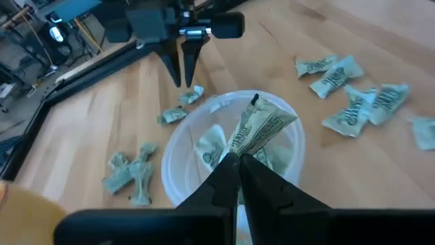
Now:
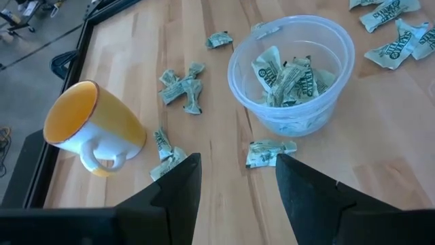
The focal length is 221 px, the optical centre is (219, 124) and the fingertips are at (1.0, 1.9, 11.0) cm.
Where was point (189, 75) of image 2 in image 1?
[139, 158]
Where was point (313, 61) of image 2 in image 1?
[264, 139]
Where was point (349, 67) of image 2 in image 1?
[300, 142]
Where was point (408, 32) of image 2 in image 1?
[359, 97]
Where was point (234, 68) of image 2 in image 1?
[171, 154]
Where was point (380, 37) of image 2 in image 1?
[333, 103]
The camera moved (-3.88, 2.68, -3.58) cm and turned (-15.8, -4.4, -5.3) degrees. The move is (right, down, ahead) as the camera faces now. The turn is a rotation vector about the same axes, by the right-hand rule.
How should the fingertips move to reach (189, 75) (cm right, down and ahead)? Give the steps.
In image 1: (139, 158)
Lens distortion: small
Without the rotation = (139, 158) rotated by (15.8, 4.4, 5.3) degrees = (158, 90)
Disparity in x = 158 - 189 = -31 px
Pixels from centre = 158 - 219 = -61 px
Depth = (focal length * move right - pixels from centre * move ahead) / disparity = (221 * (-3.88) - (-61) * (-3.58)) / (-31) = (-857.48 - 218.38) / (-31) = -1075.86 / (-31) = 34.7 cm
Right of the camera = (x - centre x) * depth / focal length = (189 - 219) * 34.7 / 221 = -4.7 cm
Down from the camera = (y - centre y) * depth / focal length = (75 - 124) * 34.7 / 221 = -7.7 cm
From the fingertips = (right, down, depth) - fingertips = (-4.7, -7.7, 34.7) - (1.0, 1.9, 11.0) = (-5.7, -9.6, 23.7) cm
Between the fingers? no
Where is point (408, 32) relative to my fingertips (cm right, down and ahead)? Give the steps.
In image 1: (359, 97)
Lens distortion: small, but the parallax is too slight for a reliable depth
Depth ≈ 22.6 cm
Right of the camera ≈ 19.7 cm
Down from the camera ≈ -9.6 cm
From the fingertips = (right, down, depth) - fingertips = (19.7, -9.6, 22.6) - (1.0, 1.9, 11.0) = (18.7, -11.5, 11.6) cm
Between the fingers? no
